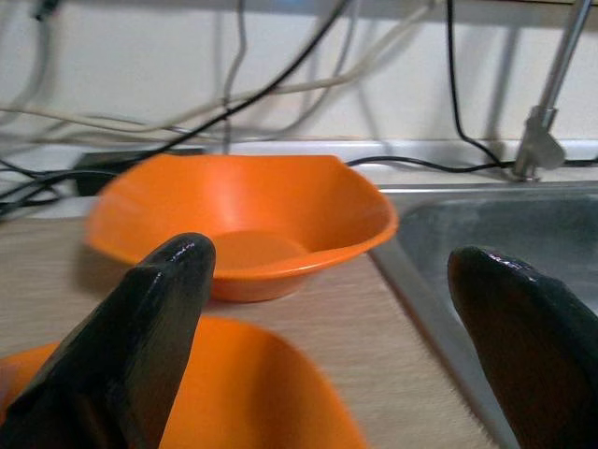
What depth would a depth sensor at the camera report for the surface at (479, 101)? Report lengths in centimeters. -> 50 cm
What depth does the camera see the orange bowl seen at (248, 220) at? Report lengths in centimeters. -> 32 cm
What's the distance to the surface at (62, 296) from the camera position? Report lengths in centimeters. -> 24 cm
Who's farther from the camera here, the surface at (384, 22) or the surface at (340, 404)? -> the surface at (384, 22)
